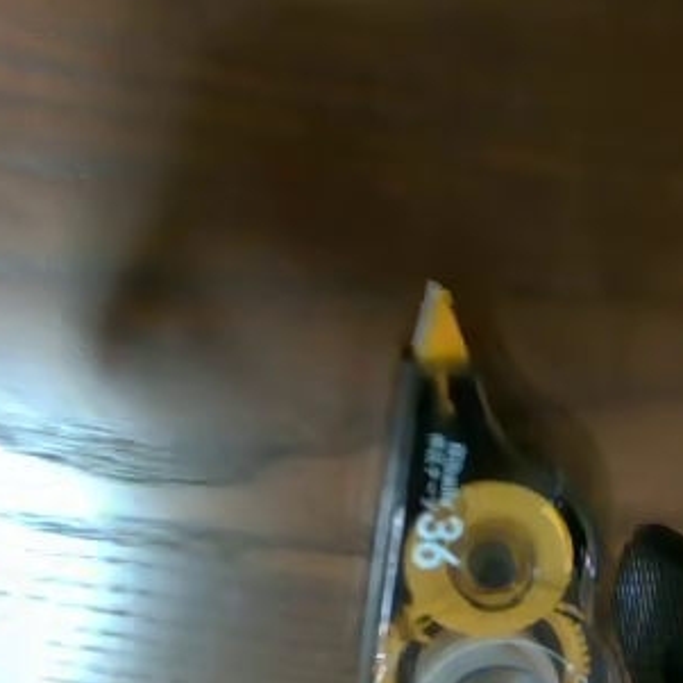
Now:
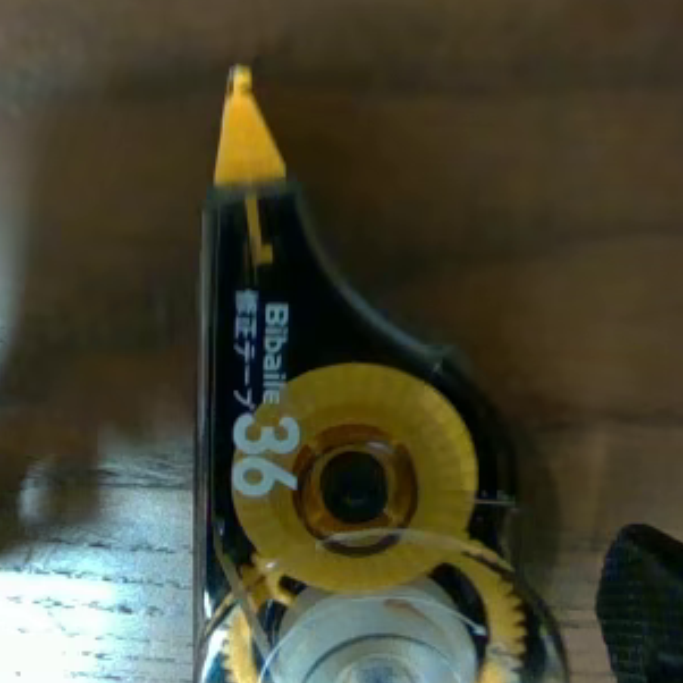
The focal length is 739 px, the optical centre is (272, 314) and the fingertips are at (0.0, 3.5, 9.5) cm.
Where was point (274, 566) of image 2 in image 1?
[425, 616]
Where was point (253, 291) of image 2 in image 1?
[441, 434]
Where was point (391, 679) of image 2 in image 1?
out of view
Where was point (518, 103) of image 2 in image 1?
[605, 310]
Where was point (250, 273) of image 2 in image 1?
[437, 420]
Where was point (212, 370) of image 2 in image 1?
[405, 482]
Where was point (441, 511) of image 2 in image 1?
[547, 585]
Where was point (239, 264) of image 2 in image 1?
[429, 413]
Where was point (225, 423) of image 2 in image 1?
[411, 517]
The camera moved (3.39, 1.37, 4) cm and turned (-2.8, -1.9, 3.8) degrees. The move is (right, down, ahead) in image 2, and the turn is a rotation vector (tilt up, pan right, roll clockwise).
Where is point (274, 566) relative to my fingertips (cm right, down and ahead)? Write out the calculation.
In image 1: (425, 616)
Lens distortion: small
Without the rotation = (425, 616) rotated by (2.8, 1.9, -3.8) degrees = (466, 565)
Disparity in x = 466 - 274 = 192 px
Pixels from centre = 466 - 272 = 194 px
Depth = (focal length * move right - pixels from centre * move ahead) / disparity = (739 * 3.39 - 194 * 4) / 192 = (2505.21 - 776) / 192 = 1729.21 / 192 = 9.0 cm
Right of the camera = (x - centre x) * depth / focal length = (274 - 272) * 9.0 / 739 = 0.0 cm
Down from the camera = (y - centre y) * depth / focal length = (566 - 314) * 9.0 / 739 = 3.1 cm
From the fingertips = (right, down, depth) - fingertips = (0.0, 3.1, 9.0) - (0.0, 3.5, 9.5) = (0.0, -0.4, -0.5) cm
Between the fingers? yes
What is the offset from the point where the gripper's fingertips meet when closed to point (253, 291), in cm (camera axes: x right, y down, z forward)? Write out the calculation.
In image 1: (441, 434)
Lens distortion: small
Without the rotation = (441, 434) rotated by (2.8, 1.9, -3.8) degrees = (472, 386)
Disparity in x = 472 - 253 = 219 px
Pixels from centre = 472 - 272 = 200 px
Depth = (focal length * move right - pixels from centre * move ahead) / disparity = (739 * 3.39 - 200 * 4) / 219 = (2505.21 - 800) / 219 = 1705.21 / 219 = 7.8 cm
Right of the camera = (x - centre x) * depth / focal length = (253 - 272) * 7.8 / 739 = -0.2 cm
Down from the camera = (y - centre y) * depth / focal length = (291 - 314) * 7.8 / 739 = -0.2 cm
From the fingertips = (right, down, depth) - fingertips = (-0.2, -0.2, 7.8) - (0.0, 3.5, 9.5) = (-0.2, -3.7, -1.7) cm
Between the fingers? no
